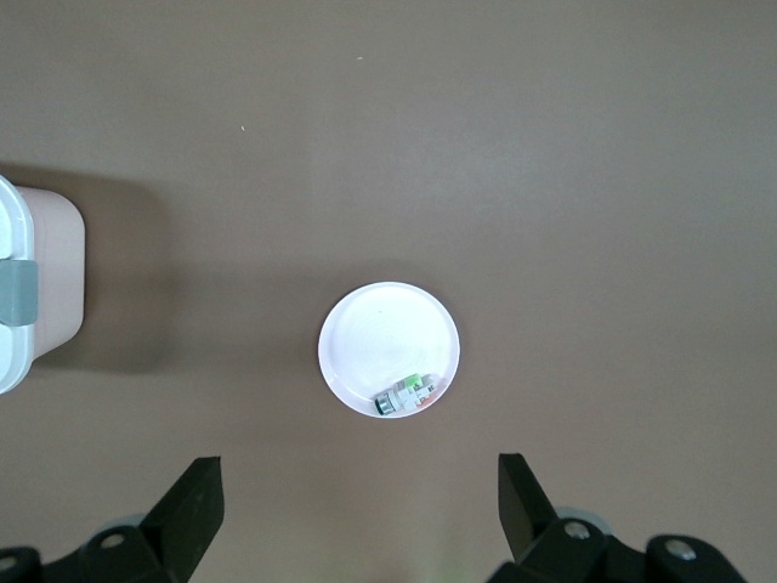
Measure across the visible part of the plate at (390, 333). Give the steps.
Physical span ≈ 18.6 cm
Edges: (318, 350), (459, 350)
Span in pixels = 459 − 318 = 141 px
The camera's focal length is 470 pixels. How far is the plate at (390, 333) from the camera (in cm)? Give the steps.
Depth = focal length × physical span / span in pixels = 470 × 18.6 / 141 = 62.0 cm
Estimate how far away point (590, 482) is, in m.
0.672
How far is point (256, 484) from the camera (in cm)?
65.9
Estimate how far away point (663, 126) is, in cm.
59.2
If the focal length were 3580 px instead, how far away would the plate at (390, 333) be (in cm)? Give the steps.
Depth = focal length × physical span / span in pixels = 3580 × 18.6 / 141 = 472.3 cm
